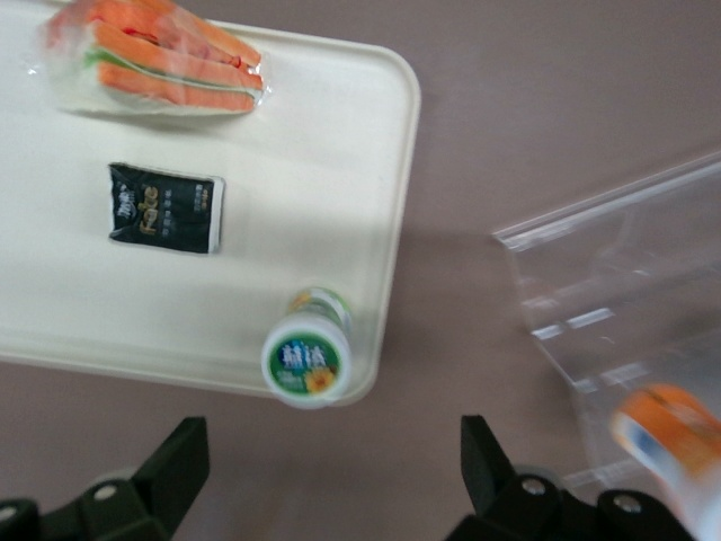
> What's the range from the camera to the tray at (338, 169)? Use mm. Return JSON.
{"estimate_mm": 319}
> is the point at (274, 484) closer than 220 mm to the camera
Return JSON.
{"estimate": false}
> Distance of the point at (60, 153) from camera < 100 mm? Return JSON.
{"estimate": false}
